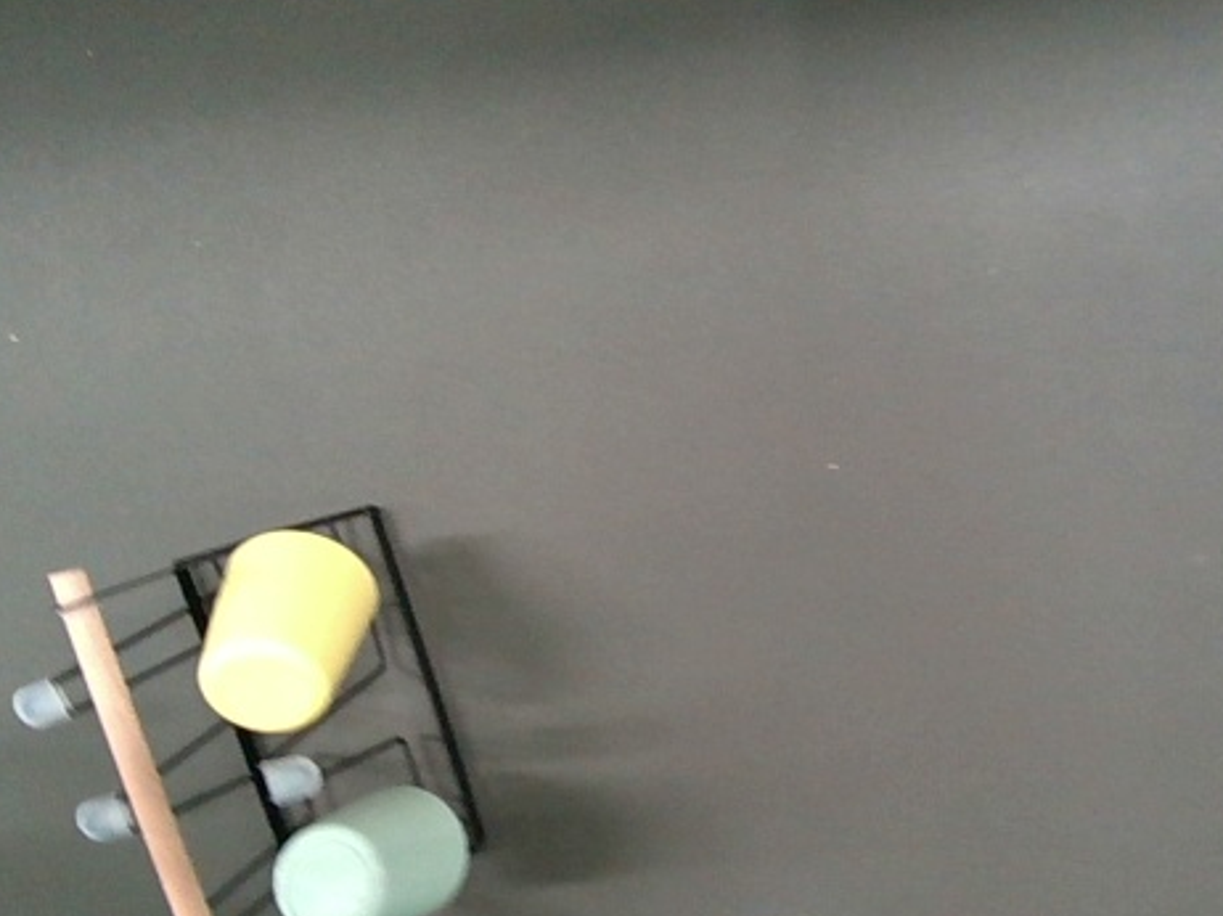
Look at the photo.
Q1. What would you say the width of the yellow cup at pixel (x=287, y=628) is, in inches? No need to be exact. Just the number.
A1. 3

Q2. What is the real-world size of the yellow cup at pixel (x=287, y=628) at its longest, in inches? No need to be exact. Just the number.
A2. 4

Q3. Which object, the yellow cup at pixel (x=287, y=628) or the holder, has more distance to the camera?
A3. holder

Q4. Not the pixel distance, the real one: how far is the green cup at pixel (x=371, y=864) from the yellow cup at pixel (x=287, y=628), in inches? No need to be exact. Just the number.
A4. 5

